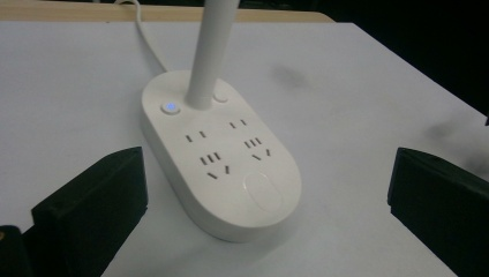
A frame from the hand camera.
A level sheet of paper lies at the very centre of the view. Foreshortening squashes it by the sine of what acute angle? 46°
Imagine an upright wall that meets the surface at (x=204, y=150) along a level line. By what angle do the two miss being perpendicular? 0°
